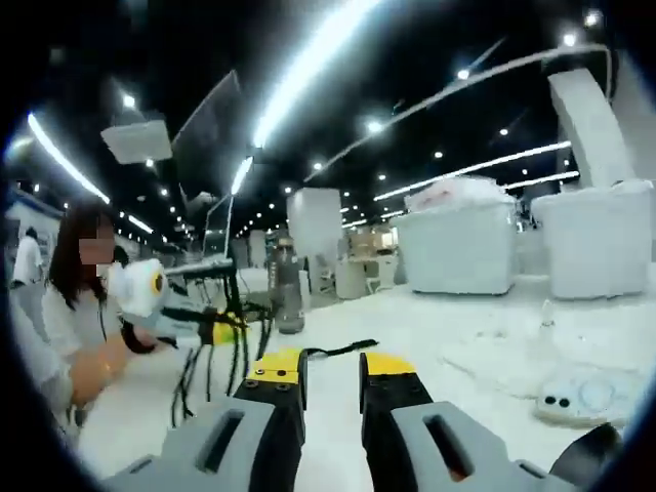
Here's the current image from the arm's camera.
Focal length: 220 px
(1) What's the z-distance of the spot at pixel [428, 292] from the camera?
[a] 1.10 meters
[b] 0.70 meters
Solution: [b] 0.70 meters
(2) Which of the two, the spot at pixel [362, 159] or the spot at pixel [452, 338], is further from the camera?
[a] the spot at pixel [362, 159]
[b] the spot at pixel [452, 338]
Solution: [a] the spot at pixel [362, 159]
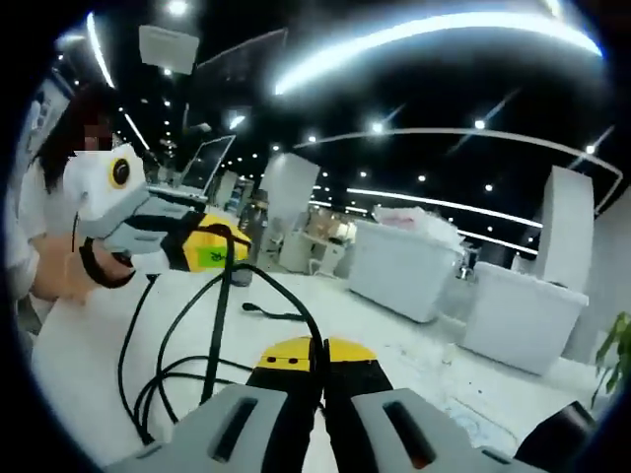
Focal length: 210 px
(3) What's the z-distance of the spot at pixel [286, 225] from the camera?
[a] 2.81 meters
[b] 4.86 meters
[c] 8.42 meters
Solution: [b] 4.86 meters
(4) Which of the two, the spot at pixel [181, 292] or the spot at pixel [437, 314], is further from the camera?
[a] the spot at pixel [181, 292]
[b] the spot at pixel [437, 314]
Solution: [b] the spot at pixel [437, 314]
